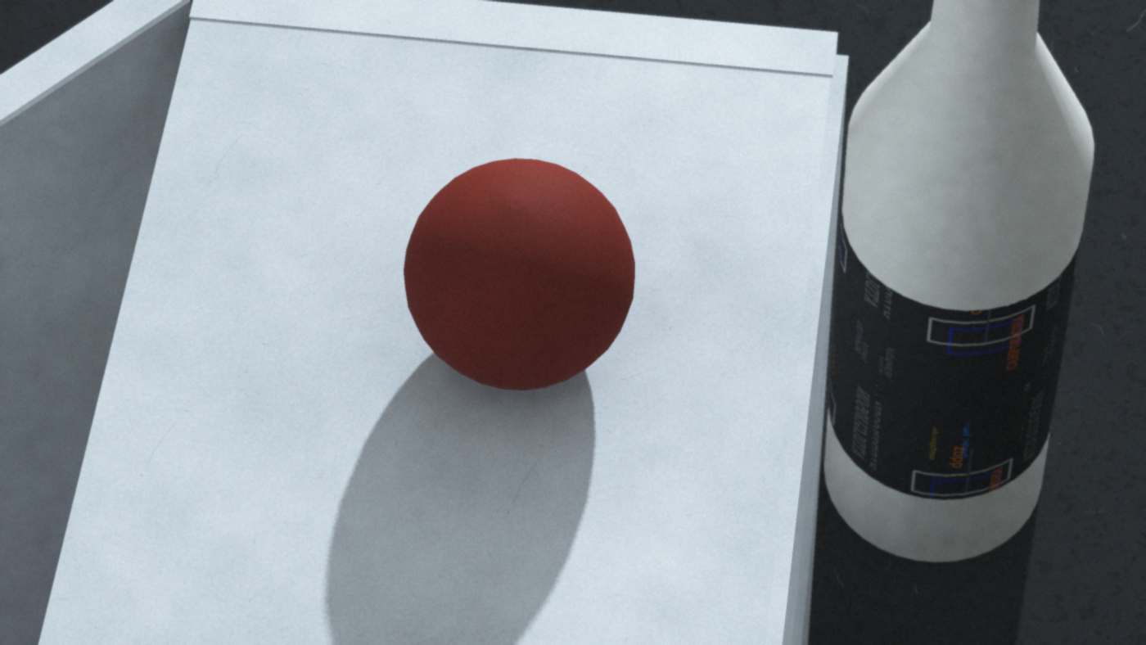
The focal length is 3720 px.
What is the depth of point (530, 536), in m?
0.902
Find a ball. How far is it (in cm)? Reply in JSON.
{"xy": [519, 273], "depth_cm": 88.4}
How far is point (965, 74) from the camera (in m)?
1.099
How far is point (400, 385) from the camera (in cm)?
92.8
